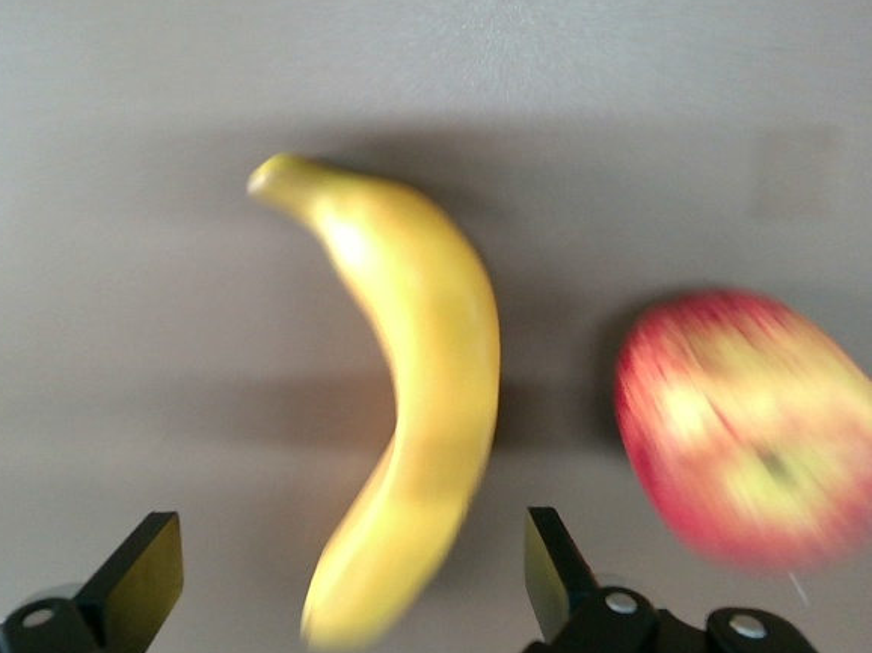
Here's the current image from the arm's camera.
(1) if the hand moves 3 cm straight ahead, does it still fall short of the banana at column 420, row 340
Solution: no
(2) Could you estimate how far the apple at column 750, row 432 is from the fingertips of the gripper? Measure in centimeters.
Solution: 10.7 cm in a straight line.
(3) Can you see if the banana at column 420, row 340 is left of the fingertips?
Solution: no
